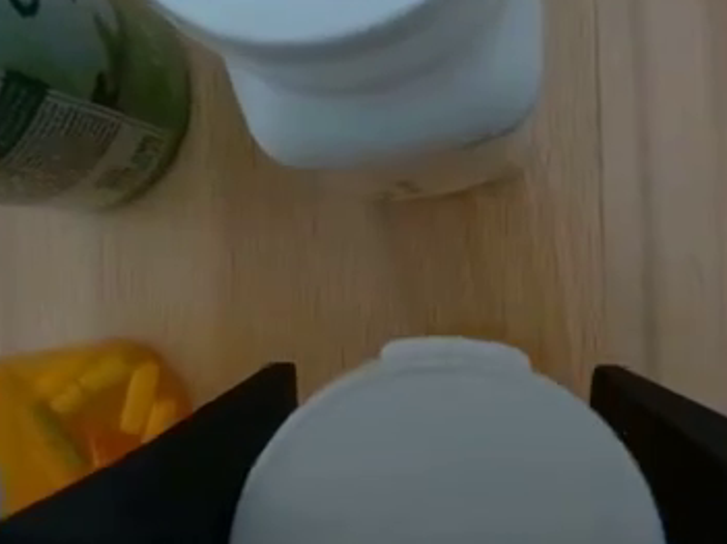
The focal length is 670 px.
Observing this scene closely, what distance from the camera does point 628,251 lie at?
0.537ft

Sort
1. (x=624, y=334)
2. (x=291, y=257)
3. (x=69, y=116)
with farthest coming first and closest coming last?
(x=624, y=334)
(x=291, y=257)
(x=69, y=116)

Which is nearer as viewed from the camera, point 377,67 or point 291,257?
point 377,67

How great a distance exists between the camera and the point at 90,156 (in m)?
0.12

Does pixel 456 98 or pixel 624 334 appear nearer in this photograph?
pixel 456 98

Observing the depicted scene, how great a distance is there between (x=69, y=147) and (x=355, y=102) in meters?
0.07

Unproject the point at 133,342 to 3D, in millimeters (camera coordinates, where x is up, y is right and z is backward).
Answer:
(-15, -48, -142)

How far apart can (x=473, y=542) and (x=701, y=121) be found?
136 millimetres

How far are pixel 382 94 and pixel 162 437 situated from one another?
45 mm

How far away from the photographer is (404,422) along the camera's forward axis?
0.203ft

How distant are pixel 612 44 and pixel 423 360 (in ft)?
0.43

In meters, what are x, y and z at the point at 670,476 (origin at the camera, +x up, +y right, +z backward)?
(-0.025, 0.038, -0.080)

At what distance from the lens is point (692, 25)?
0.16 m

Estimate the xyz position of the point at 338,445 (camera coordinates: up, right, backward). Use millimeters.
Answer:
(-16, -2, -63)

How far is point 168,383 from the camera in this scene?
0.461 ft

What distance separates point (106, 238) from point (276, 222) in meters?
0.04

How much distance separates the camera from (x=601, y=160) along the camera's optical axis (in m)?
0.16

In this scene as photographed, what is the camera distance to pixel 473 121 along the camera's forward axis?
0.259 ft

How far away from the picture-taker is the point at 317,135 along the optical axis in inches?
3.02

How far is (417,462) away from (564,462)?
1.4cm

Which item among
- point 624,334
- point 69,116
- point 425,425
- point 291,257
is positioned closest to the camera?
point 425,425

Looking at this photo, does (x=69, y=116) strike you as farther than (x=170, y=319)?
No

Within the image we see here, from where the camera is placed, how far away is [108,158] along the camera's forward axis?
0.414 feet
